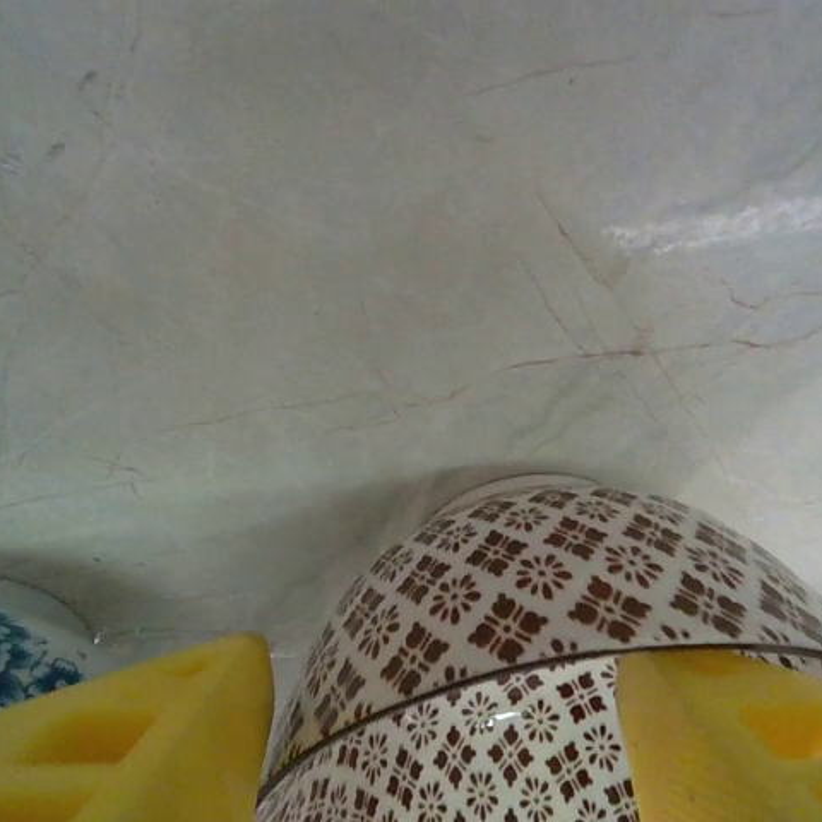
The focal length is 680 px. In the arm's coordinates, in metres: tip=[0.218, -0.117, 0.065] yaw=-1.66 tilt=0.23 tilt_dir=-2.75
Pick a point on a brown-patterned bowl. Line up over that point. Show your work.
Brown-patterned bowl: pixel (533, 589)
Spot straight below the gripper: (414, 436)
Gap right in the image ≈ 0.012 m
Gap up in the image ≈ 0.015 m, ignoring height (the point only appears below the landing spot because of the viewpoint)
Image right, in the arm's axes = (cos(yaw), sin(yaw)) = (cos(-1.66), sin(-1.66)) = (-0.089, -0.996)
Image up, in the arm's axes = (-sin(yaw), cos(yaw)) = (0.996, -0.089)
Move = gap right × image right + gap up × image up = 0.012 × (-0.089, -0.996) + 0.015 × (0.996, -0.089) = (0.014, -0.013) m
Goal = tip + move = (0.218, -0.117) + (0.014, -0.013) = (0.232, -0.130) m
Length of the move = √(0.014² + (-0.013)²) = 0.019 m
Lined up to begin with (within 0.02 m)? 0.019 < 0.02, so yes
